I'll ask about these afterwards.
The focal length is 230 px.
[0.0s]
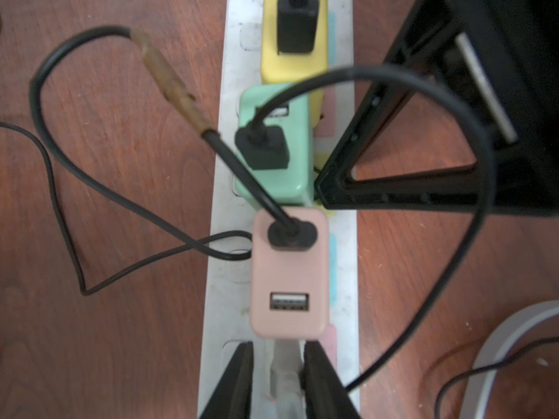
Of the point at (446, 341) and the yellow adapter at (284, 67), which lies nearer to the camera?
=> the yellow adapter at (284, 67)
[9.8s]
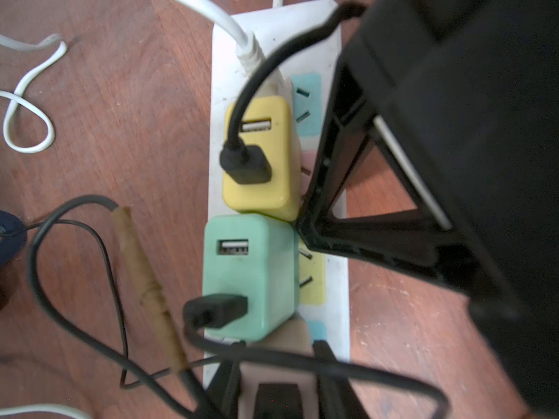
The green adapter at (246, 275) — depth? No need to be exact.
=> about 9cm
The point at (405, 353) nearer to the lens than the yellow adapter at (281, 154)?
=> no
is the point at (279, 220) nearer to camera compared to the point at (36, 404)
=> yes
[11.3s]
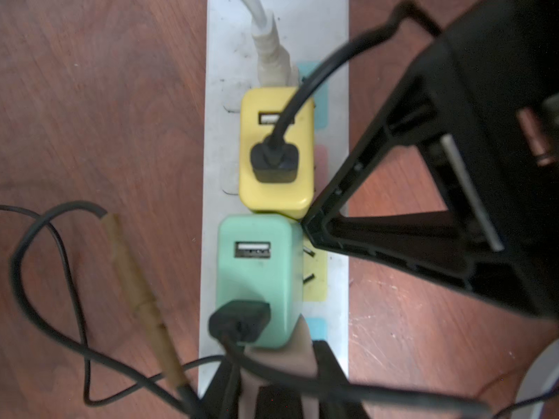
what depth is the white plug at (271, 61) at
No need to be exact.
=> about 10cm
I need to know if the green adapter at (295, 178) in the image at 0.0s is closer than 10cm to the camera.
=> yes
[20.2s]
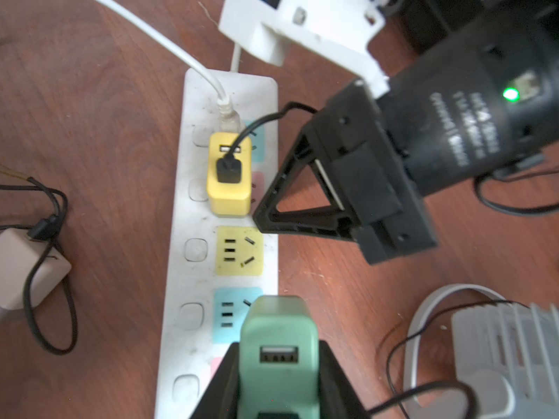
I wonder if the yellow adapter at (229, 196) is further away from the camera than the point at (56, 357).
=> no
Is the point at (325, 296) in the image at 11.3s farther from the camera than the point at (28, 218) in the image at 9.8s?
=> no
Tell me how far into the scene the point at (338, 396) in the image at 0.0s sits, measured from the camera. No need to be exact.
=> about 6cm
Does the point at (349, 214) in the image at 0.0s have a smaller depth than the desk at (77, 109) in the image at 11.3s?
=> yes
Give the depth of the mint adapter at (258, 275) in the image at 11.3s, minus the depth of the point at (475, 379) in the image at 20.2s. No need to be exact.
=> -6cm
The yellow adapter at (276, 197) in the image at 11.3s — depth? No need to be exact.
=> about 8cm
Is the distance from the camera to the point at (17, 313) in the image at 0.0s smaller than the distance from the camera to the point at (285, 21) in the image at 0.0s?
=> no
